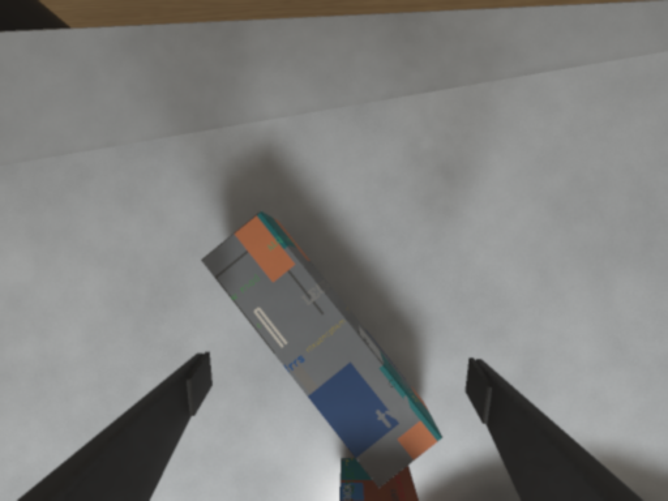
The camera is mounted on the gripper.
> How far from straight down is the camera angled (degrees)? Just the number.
3
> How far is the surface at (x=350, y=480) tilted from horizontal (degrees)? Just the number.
90
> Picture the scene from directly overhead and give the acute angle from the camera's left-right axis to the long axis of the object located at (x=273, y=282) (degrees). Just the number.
51
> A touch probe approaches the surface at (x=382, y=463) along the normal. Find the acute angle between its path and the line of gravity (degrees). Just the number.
0
